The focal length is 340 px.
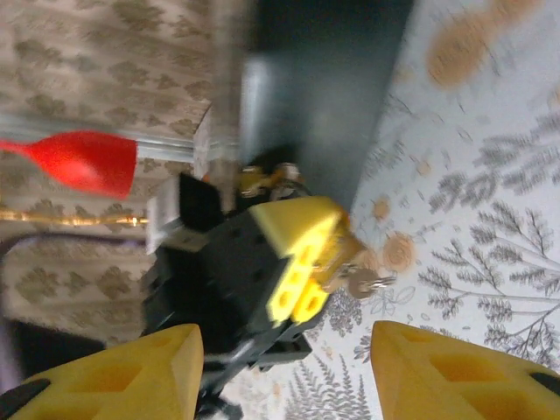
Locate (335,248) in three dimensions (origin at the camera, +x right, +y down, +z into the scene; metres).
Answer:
(0.026, 0.019, 0.167)

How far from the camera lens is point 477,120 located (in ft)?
0.68

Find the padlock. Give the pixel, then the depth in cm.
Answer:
[262, 180], 20.4 cm

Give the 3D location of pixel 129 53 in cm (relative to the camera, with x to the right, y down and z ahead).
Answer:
(-26.1, -26.5, 57.5)

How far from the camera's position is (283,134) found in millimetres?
194

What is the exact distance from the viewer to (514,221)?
0.18m

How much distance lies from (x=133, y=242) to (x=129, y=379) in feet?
2.48

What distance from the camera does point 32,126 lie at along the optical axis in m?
0.71

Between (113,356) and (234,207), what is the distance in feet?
0.51

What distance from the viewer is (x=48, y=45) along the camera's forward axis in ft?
1.77

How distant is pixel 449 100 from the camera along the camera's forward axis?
0.22 meters

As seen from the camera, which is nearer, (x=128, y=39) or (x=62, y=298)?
(x=128, y=39)

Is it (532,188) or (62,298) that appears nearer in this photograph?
(532,188)

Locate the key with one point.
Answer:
[358,283]

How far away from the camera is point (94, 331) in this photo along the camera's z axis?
0.68 m

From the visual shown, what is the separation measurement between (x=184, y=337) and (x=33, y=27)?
63.1 cm

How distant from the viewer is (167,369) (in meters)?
0.07

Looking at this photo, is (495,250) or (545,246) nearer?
(545,246)
